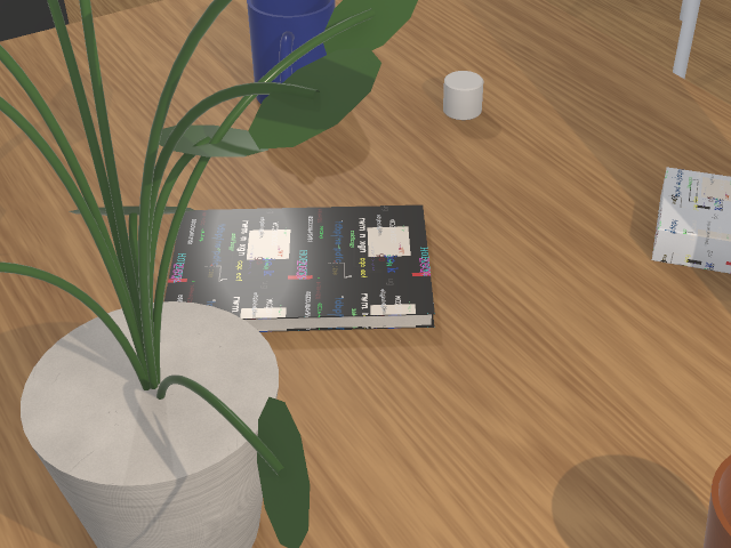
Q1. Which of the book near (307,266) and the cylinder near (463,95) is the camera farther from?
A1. the cylinder

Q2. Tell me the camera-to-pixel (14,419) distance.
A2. 61.8 centimeters

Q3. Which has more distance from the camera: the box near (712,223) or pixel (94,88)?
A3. the box near (712,223)

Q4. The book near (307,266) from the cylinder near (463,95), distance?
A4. 24.0 centimeters

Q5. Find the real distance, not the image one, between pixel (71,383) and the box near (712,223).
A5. 44.6 centimeters

